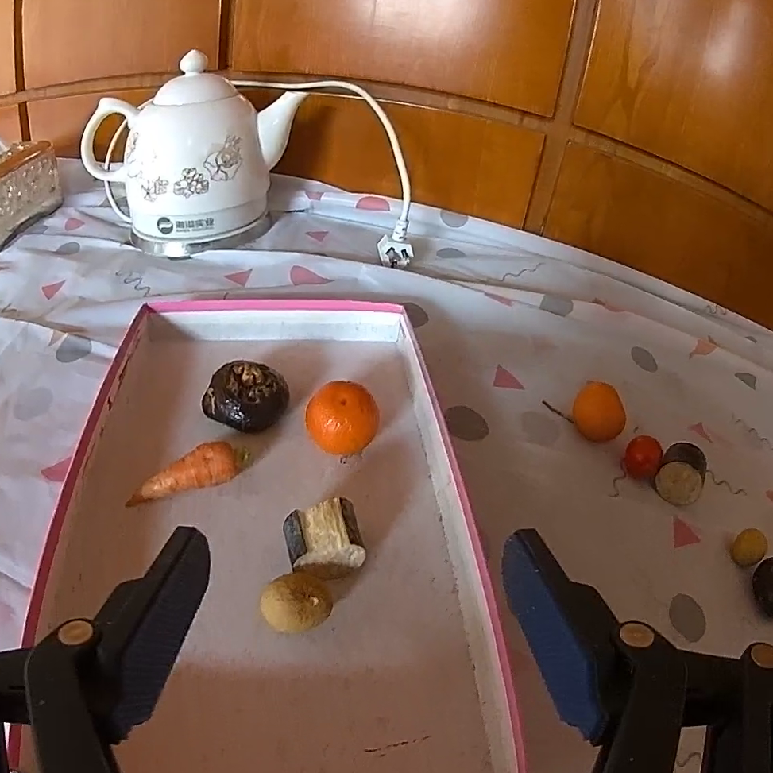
Q: If the robot was trying to centre the silver tissue box at 7,187, did its aim overshoot to the right?
[1] yes [2] no
A: 1
Q: Panning which way, right or left, would be sensible if you want the silver tissue box at 7,187 centred in the shot?
[1] right [2] left
A: 2
Q: With two side-by-side cameras at this spot, which would have the bigger pixel offset between views: the dark wrinkled fruit at 245,396 or the tan round fruit at 294,604?
[1] the tan round fruit [2] the dark wrinkled fruit
A: 1
Q: Which direction, left or right, would a camera pan that heads away from the carrot at 210,464?
[1] right [2] left
A: 1
Q: Is the pixel column number of the carrot at 210,464 higher than that of the image's centre column?
[1] no [2] yes
A: 1
